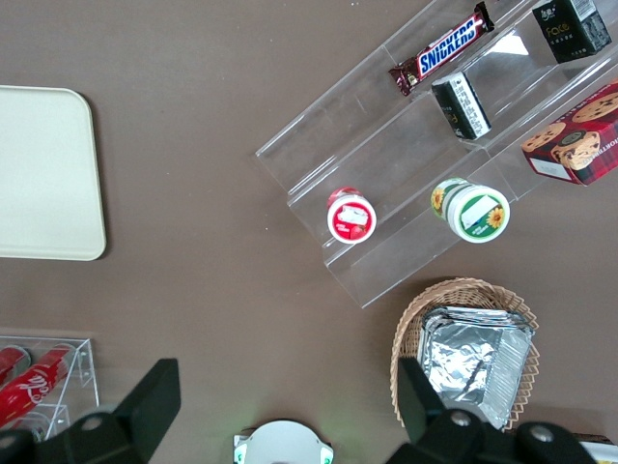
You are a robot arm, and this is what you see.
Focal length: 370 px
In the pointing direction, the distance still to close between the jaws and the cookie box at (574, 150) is 7.9in.
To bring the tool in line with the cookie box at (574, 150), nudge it right.
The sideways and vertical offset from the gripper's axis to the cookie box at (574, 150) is 9.8in to the right and 4.1in up.
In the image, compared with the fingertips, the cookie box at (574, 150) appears higher.
